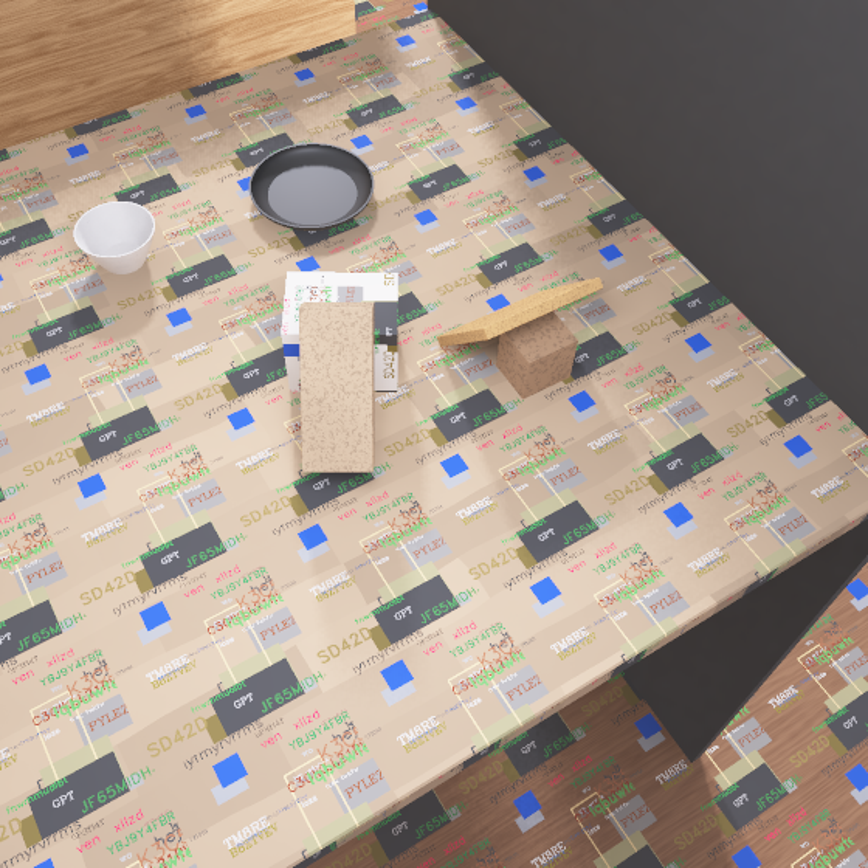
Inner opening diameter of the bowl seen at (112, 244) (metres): 0.081 meters
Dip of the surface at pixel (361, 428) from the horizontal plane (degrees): 48°
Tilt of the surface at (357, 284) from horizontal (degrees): 0°
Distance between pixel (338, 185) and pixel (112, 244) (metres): 0.266 meters
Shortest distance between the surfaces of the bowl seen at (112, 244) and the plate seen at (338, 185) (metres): 0.116 meters
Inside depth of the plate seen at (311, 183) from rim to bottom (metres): 0.015 meters
